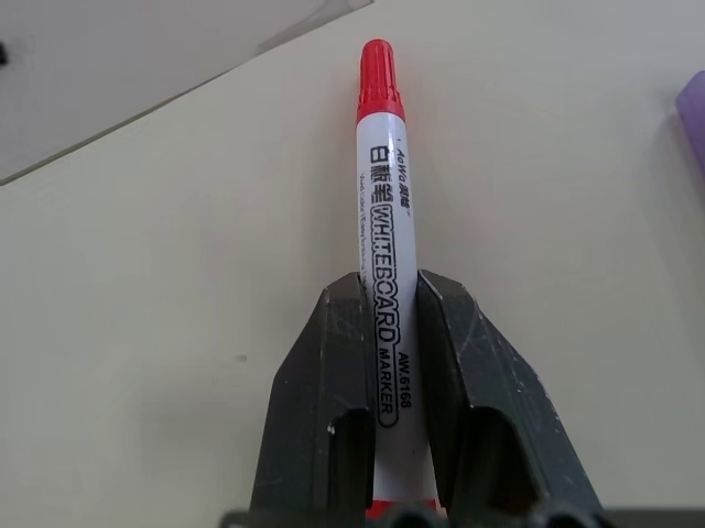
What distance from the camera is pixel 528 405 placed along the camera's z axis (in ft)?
0.20

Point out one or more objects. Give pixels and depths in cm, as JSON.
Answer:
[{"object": "red marker", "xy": [382, 253], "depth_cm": 9.3}]

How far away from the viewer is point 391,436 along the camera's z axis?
0.08 meters

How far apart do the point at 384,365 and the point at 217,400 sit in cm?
4.2

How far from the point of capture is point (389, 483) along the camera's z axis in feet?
0.25

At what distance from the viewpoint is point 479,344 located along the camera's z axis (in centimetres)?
6.9

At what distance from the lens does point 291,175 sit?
0.404 feet

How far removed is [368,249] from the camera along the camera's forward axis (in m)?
0.10

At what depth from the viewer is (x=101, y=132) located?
0.463 feet

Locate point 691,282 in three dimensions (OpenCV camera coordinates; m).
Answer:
(0.082, 0.004, 0.103)

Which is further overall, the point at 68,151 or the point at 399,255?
the point at 68,151

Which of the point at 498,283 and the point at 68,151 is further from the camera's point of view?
the point at 68,151

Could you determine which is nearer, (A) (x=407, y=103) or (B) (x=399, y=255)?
(B) (x=399, y=255)

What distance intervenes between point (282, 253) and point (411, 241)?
0.114ft

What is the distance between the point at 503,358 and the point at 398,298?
0.03m

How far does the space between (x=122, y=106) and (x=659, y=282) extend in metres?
0.17

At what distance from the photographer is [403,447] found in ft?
0.25

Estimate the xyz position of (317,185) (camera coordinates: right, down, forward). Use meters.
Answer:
(-0.009, -0.022, 0.120)
